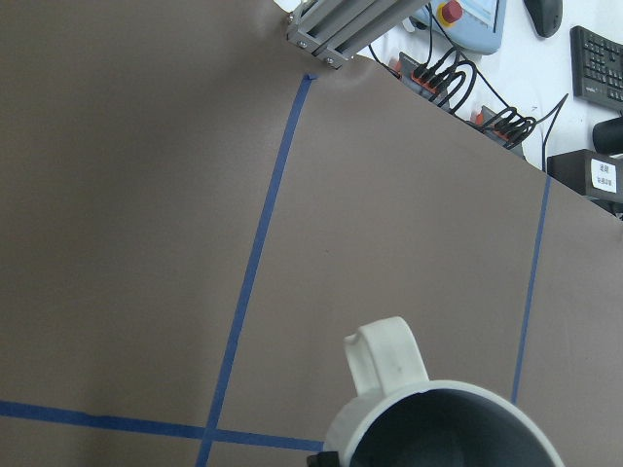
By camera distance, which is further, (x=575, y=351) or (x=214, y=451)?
(x=575, y=351)

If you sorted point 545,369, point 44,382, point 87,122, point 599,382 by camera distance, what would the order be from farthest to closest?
point 599,382, point 545,369, point 87,122, point 44,382

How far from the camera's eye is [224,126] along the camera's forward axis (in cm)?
41.2

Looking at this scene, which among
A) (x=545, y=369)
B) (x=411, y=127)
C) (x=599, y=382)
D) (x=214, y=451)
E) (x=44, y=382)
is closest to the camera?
(x=44, y=382)

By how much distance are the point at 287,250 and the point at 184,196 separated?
0.109m

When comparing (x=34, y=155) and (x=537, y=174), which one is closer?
(x=34, y=155)

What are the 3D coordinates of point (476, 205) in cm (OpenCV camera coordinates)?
(20.8, -3.9, 57.2)

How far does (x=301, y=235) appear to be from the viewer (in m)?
0.445

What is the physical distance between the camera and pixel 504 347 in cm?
58.2

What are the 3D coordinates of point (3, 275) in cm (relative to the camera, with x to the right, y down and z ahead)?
(-22.1, 2.8, 32.3)

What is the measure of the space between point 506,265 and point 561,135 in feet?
1.320

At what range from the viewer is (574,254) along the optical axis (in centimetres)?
67.1

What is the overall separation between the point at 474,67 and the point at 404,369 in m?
0.517

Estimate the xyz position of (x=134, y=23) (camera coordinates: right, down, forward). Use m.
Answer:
(-0.149, -0.178, 0.379)

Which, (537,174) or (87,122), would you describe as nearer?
(87,122)

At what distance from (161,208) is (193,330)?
107 mm

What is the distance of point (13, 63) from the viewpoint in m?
0.334

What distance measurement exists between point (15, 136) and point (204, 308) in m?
0.196

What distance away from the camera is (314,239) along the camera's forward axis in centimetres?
45.2

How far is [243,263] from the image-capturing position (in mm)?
413

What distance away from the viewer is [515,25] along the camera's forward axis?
802mm

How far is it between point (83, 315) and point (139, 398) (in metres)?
0.080

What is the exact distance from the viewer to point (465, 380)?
544 mm
